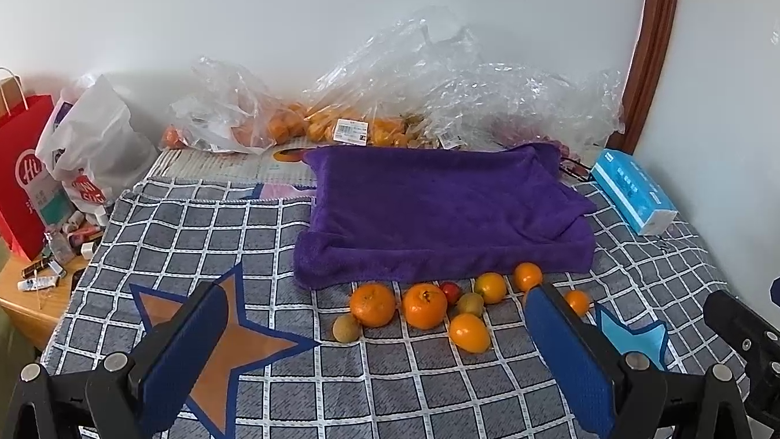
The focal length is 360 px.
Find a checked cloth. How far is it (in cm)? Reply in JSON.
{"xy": [384, 419], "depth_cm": 23.3}
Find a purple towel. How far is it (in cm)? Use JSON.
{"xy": [442, 210], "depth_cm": 45.8}
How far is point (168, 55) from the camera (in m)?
0.556
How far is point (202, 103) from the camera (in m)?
0.418
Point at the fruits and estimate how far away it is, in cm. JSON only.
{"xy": [442, 308], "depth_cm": 30.4}
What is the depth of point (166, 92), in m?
0.593
